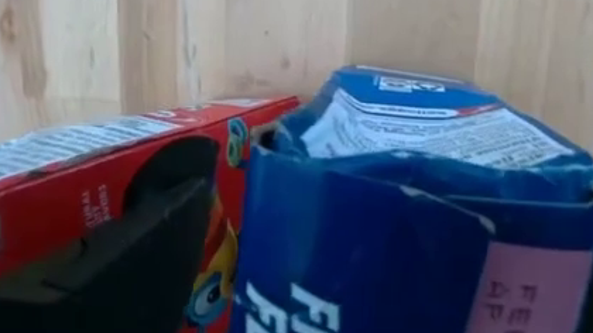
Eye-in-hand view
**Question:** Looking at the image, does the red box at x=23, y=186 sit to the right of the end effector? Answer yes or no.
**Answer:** no

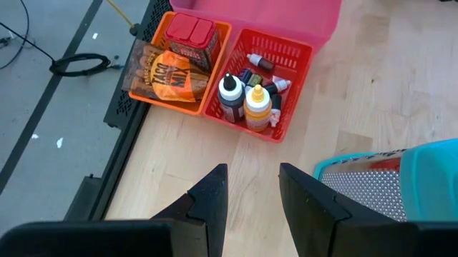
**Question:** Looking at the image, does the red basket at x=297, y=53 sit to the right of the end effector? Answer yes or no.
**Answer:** yes

